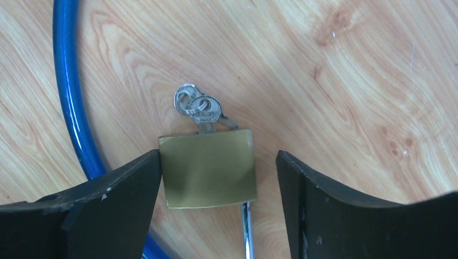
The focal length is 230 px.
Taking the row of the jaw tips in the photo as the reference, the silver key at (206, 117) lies above it.
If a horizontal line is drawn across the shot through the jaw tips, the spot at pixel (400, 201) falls below it.
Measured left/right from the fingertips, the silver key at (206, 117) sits 0.3 in to the left.
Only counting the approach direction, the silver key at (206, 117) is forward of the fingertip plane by 0.7 in.
